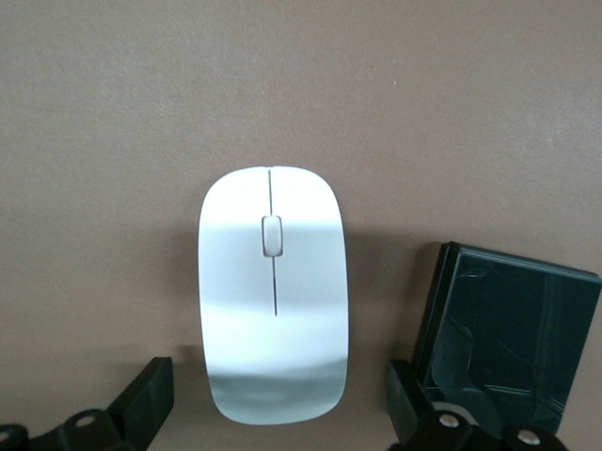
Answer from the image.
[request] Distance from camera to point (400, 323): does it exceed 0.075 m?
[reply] yep
